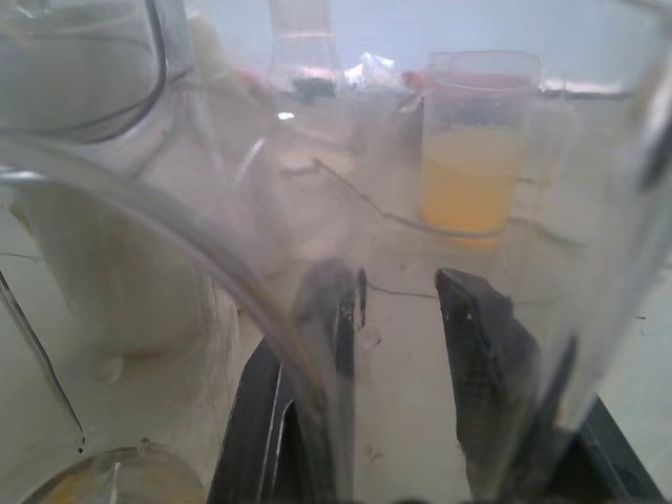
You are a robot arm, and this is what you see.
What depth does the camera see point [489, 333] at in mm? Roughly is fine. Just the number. 71
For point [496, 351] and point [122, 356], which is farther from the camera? point [122, 356]
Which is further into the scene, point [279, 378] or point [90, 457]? point [90, 457]
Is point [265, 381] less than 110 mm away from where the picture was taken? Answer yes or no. yes
